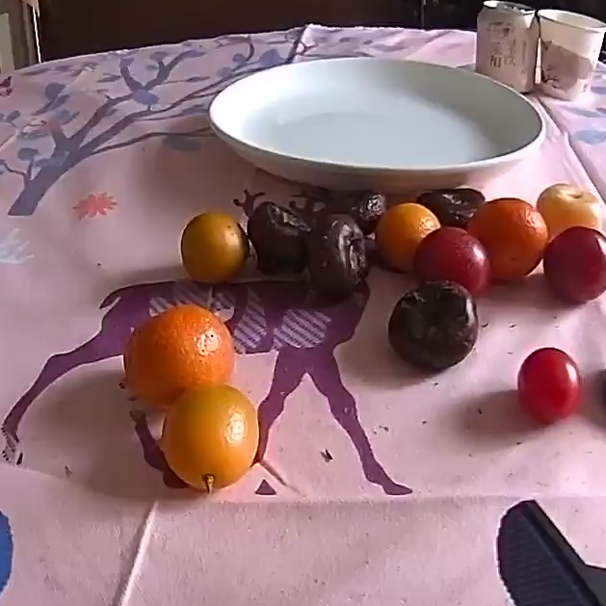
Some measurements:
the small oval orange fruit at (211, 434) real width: 35 millimetres.
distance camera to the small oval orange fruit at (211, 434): 207 millimetres.
